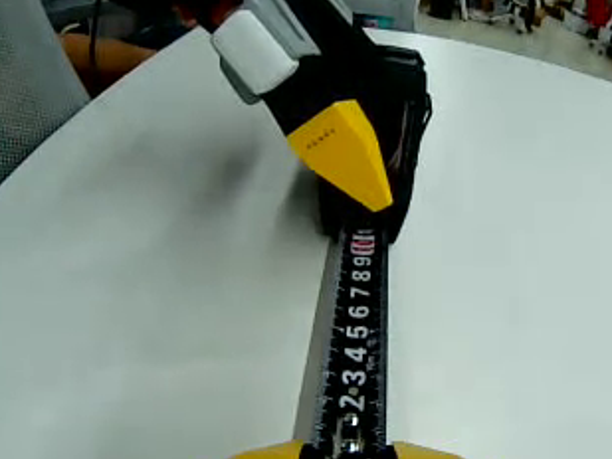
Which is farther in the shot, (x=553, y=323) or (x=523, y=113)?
(x=523, y=113)

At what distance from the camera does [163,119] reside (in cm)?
32.0

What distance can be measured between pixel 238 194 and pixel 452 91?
0.823 feet

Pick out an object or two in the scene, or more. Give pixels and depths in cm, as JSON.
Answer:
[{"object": "black tape measure case", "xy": [397, 123], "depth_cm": 18.0}]

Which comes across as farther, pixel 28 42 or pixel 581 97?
pixel 581 97

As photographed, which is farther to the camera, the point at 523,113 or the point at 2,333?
the point at 523,113

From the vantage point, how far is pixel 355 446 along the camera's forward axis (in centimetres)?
11.3

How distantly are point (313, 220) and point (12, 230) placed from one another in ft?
0.631

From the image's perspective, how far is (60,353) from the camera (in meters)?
0.159

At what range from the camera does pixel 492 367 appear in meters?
0.156

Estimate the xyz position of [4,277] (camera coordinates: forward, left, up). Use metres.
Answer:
(0.190, 0.171, -0.024)

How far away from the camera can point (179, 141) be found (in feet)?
0.956

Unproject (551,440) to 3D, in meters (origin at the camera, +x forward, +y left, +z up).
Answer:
(0.128, -0.095, -0.083)

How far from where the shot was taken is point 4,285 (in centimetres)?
18.6

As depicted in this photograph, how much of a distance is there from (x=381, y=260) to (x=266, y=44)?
10.3 centimetres

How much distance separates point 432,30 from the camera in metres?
3.121

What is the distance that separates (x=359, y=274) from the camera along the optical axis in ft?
0.575

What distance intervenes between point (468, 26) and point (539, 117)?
371.4 centimetres
